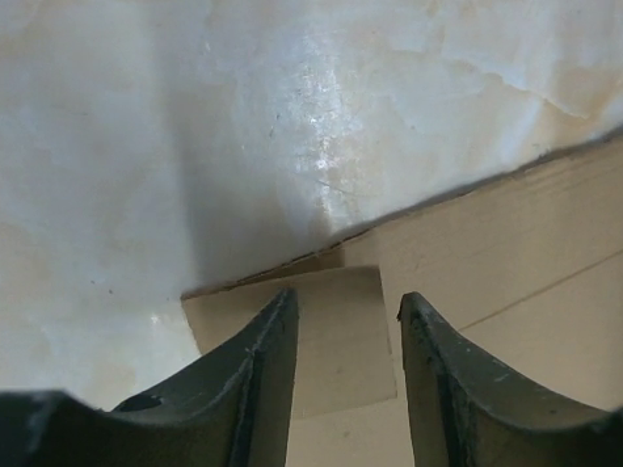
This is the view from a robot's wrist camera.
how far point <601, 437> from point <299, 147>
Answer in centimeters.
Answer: Approximately 12.1 cm
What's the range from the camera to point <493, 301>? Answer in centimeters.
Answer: Approximately 20.2 cm
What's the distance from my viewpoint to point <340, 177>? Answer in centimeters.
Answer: Approximately 15.6 cm
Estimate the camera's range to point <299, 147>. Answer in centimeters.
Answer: Approximately 14.8 cm
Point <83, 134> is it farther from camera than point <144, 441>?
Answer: Yes
